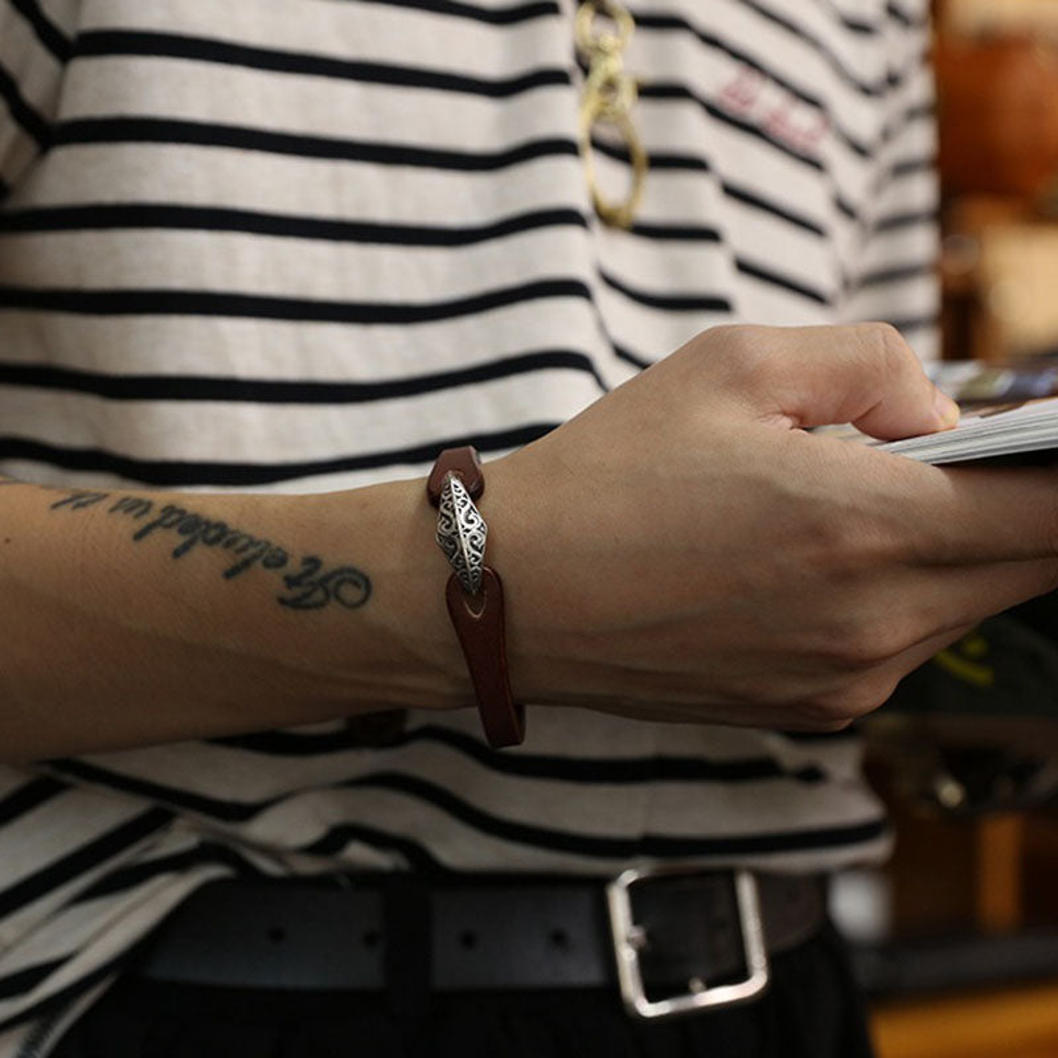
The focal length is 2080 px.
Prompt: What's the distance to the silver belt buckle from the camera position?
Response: Around 0.598 m.

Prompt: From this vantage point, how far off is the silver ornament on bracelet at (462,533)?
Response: Around 0.490 m.

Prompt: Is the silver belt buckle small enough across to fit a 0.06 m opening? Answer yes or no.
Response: Yes.

